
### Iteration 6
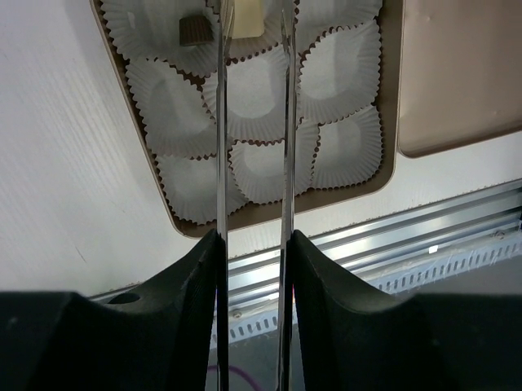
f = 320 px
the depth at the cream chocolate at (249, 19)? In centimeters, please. 21

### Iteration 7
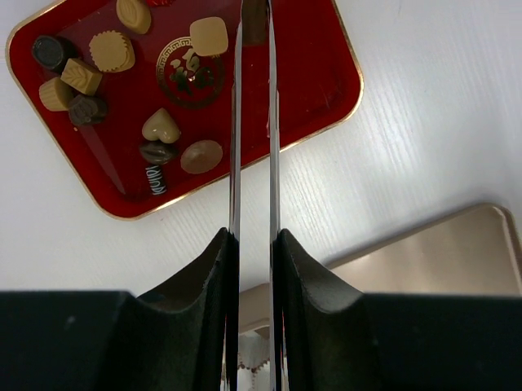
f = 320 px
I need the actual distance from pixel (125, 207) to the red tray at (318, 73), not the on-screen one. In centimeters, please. 20

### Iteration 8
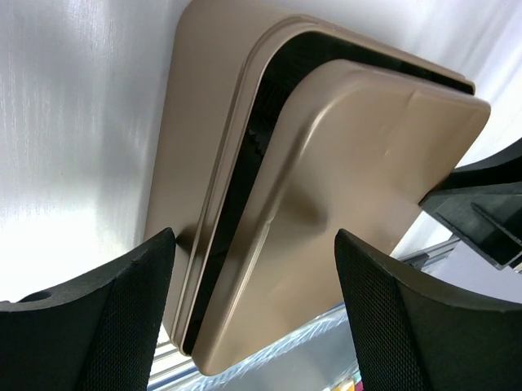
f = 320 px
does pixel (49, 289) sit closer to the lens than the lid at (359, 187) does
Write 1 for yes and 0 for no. 1
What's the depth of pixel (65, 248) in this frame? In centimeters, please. 16
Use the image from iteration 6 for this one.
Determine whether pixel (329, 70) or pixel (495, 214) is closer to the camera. pixel (329, 70)
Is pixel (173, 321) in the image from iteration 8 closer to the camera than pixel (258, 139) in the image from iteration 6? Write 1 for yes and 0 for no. 1
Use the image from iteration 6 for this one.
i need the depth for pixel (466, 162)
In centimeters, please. 35
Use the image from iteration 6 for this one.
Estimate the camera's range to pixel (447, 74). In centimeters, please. 29
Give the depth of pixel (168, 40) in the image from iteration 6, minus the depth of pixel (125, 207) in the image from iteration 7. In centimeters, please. -7
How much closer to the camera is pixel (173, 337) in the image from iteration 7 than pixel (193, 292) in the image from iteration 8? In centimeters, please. 9
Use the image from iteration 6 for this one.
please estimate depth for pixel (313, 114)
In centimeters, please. 26
